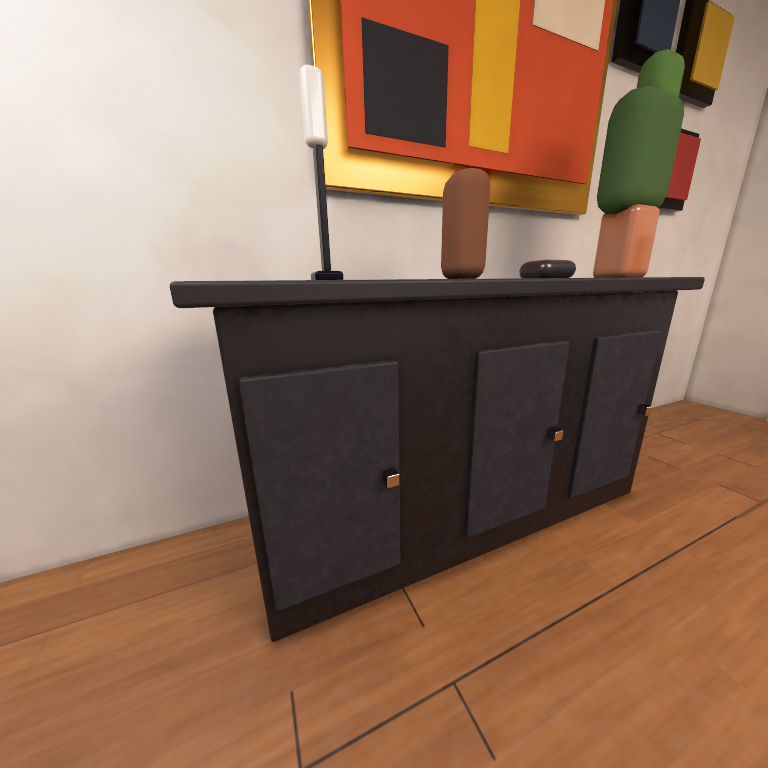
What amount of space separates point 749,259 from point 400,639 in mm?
3569

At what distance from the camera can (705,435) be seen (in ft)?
7.162

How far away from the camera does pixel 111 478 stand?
4.033 ft

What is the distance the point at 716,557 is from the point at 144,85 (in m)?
2.632

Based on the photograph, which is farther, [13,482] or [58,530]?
[58,530]

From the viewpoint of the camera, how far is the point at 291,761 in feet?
2.323

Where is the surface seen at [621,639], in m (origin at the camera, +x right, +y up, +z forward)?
(0.717, -0.771, 0.937)

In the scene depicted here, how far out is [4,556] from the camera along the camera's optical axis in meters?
1.158

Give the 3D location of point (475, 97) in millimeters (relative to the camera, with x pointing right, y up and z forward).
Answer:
(386, 1208, 1309)

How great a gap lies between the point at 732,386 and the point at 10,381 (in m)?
4.409

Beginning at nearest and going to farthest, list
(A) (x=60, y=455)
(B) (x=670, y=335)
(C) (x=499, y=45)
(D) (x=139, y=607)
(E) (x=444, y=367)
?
1. (E) (x=444, y=367)
2. (D) (x=139, y=607)
3. (A) (x=60, y=455)
4. (C) (x=499, y=45)
5. (B) (x=670, y=335)

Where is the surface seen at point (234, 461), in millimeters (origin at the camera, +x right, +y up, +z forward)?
(-675, -350, 1402)

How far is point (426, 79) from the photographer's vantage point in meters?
1.216

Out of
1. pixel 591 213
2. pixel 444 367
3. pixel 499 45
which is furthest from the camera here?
pixel 591 213

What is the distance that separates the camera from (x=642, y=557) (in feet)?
3.993

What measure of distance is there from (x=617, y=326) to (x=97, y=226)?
188.6 centimetres

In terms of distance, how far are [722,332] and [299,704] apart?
12.246 feet

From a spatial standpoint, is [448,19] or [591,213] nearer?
[448,19]

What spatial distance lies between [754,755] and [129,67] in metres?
2.458

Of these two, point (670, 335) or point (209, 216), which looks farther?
point (670, 335)

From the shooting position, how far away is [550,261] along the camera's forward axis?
1.108 meters

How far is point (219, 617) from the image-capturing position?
1.028 meters

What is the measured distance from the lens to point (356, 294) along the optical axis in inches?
28.35
